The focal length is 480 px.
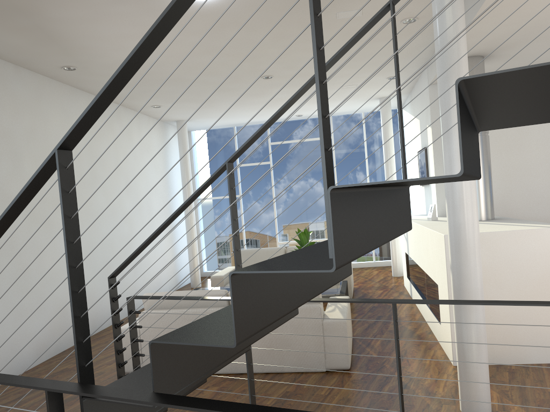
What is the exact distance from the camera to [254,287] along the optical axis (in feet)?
3.76

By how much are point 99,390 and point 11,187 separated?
3005 millimetres

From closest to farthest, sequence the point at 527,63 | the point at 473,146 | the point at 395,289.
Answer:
the point at 473,146
the point at 527,63
the point at 395,289

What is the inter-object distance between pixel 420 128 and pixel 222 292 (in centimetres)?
346

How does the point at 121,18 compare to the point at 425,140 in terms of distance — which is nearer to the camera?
the point at 121,18

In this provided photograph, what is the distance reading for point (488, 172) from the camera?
12.9ft

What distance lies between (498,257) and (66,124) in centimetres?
381

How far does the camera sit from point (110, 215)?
511cm

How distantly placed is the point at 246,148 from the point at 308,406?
149cm

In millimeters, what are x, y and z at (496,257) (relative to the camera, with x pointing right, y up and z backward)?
(1382, -246, -2977)

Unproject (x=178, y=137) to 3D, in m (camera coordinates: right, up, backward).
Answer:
(-1.39, 1.16, -6.81)

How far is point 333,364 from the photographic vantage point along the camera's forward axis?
3.11 metres

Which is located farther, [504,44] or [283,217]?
[283,217]

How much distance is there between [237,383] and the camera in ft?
10.0

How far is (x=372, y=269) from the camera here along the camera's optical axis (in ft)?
23.5

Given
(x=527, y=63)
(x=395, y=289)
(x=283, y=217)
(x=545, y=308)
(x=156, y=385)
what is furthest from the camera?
(x=283, y=217)

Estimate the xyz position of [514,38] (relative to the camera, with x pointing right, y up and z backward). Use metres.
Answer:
(1.77, 1.33, -3.53)

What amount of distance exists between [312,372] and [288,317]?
1399mm

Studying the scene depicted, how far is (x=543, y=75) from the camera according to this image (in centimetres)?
85

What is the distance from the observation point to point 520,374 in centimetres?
282

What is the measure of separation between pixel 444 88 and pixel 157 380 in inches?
75.2

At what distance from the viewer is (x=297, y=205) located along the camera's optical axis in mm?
7626
